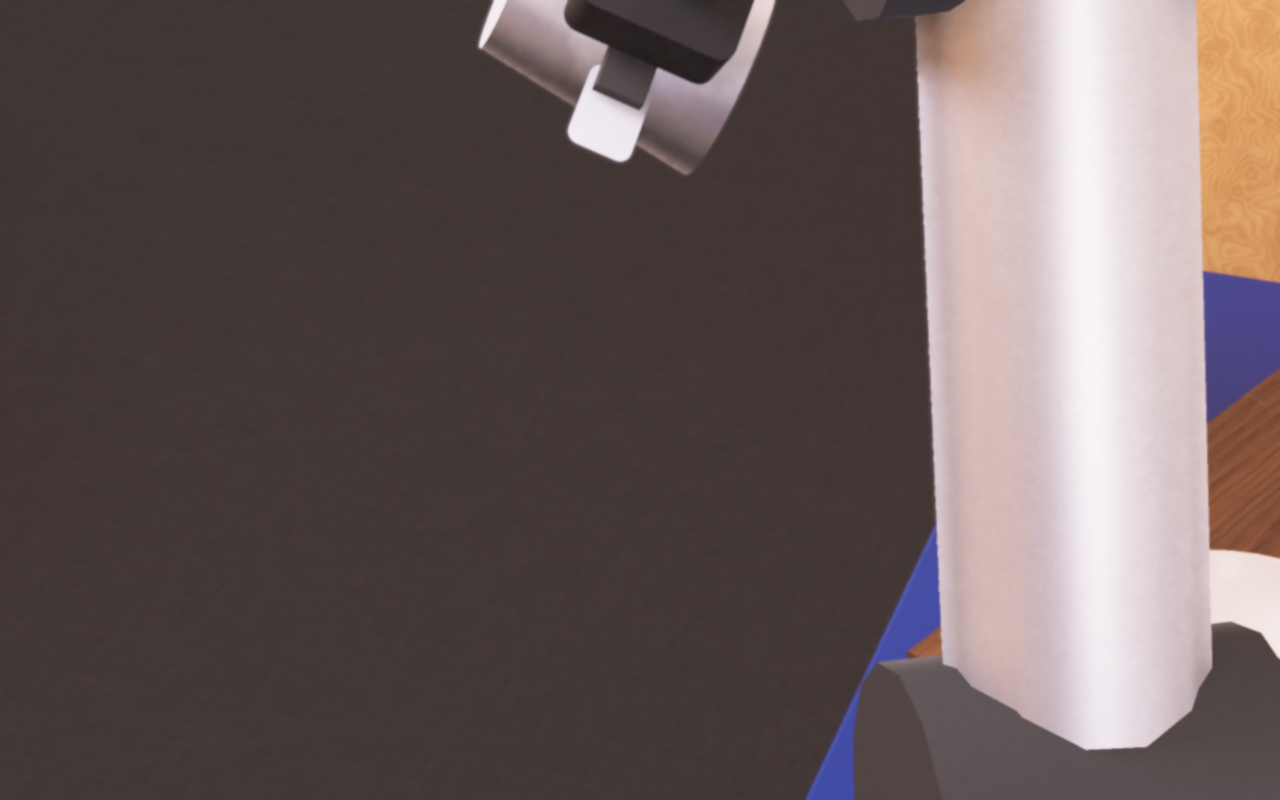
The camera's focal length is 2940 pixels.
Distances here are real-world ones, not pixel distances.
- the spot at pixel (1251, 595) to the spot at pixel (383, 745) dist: 1.55 meters.
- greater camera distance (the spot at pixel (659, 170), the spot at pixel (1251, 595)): The spot at pixel (659, 170).
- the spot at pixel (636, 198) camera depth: 3.48 meters.
